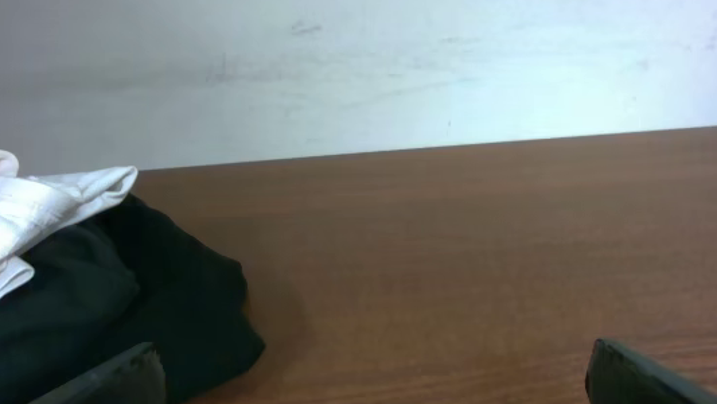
Fingertips to the cloth near (131, 287): how far in inches?
Answer: 9.0 in
what's the forward distance to the white fabric near (8, 209) from the fingertips along the gripper's axis
Report lengths in inches.
Answer: 5.9 in
Could you tell me how far to the left or right the white fabric near (8, 209) is from the fingers in inches?
Answer: 8.3 in left
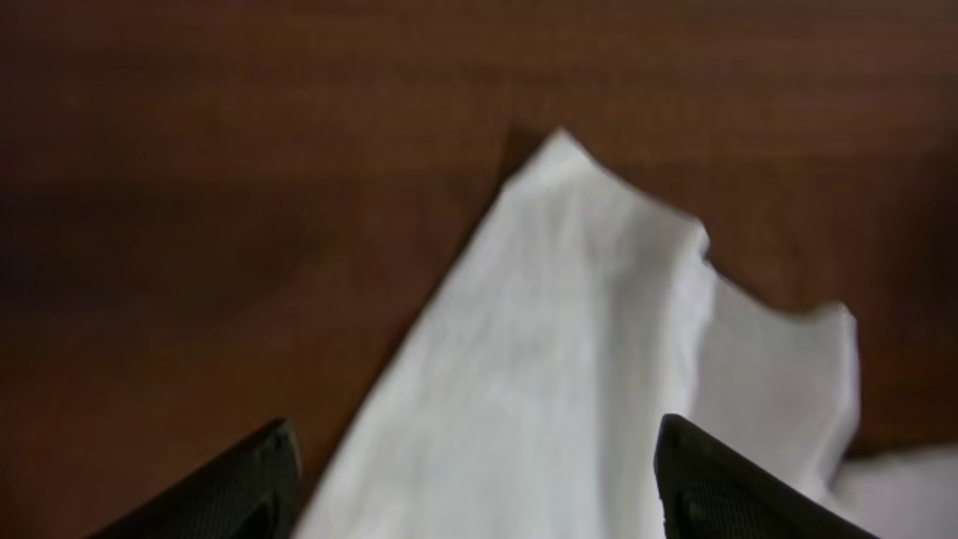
Fingertips to the white fabric near (584, 315): how far in inches?
Answer: 4.4 in
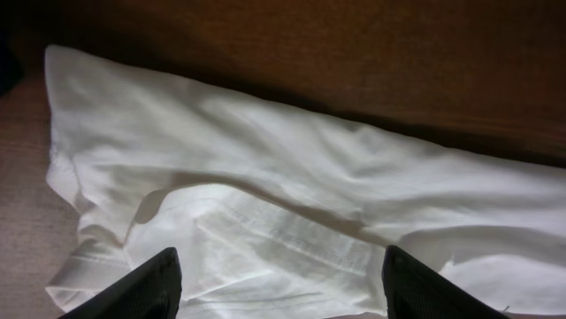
Fingertips to the white fabric near (297, 189): how far in inches?
Answer: 3.6 in
